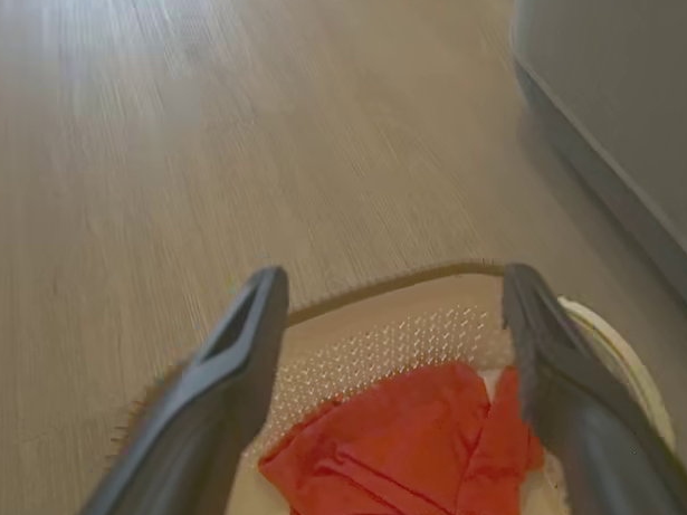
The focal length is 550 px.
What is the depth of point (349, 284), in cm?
54.3
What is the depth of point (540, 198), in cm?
62.1
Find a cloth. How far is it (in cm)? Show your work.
Pixel: (397, 469)
Endpoints: (290, 507), (517, 496)
Apparent size = sqrt((517 - 290)^2 + (507 - 496)^2) = 227 px
Real size ≈ 16.8 cm
Depth = focal length * real size / apparent size = 550 * 16.8 / 227 = 40.7 cm
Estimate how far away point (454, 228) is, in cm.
58.9
